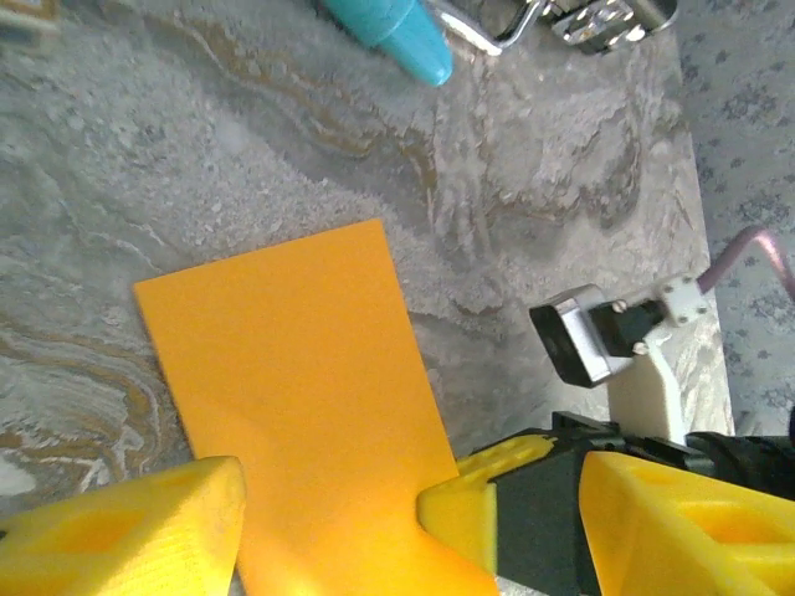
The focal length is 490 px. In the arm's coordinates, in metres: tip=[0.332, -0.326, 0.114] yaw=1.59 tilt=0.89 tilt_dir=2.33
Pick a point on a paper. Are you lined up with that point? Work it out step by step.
Paper: pixel (287, 360)
Spot straight below the gripper: (218, 423)
Offset right in the image ≈ 0.025 m
Offset up in the image ≈ 0.021 m
Image right, in the arm's axes = (cos(yaw), sin(yaw)) = (cos(1.59), sin(1.59)) = (-0.019, 1.000)
Image up, in the arm's axes = (-sin(yaw), cos(yaw)) = (-1.000, -0.019)
Move = offset right × image right + offset up × image up = 0.025 × (-0.019, 1.000) + 0.021 × (-1.000, -0.019) = (-0.021, 0.025) m
New position = tip + move = (0.332, -0.326) + (-0.021, 0.025) = (0.311, -0.301) m
Length of the move = √((-0.021)² + 0.025²) = 0.033 m
Lined up (within 0.02 m)? 0.033 ≥ 0.02, so no
